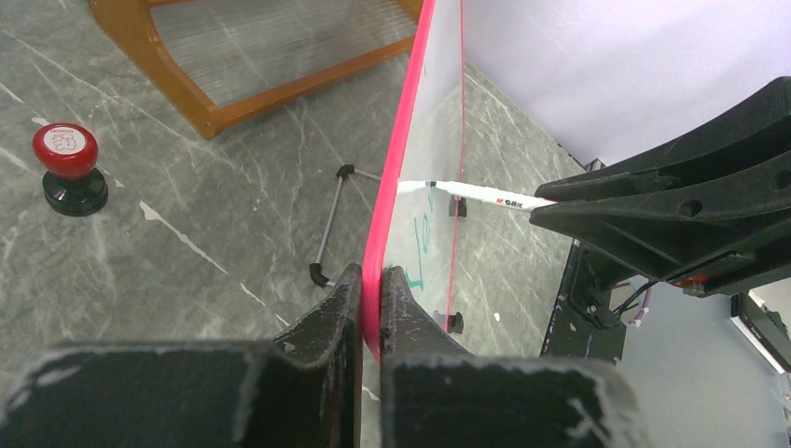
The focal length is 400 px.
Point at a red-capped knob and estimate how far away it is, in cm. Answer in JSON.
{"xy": [64, 142], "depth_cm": 27.6}
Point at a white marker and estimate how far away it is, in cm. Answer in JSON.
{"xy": [522, 203], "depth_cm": 23.3}
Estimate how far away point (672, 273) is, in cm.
21.0
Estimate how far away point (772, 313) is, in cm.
81.3
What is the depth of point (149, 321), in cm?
31.6
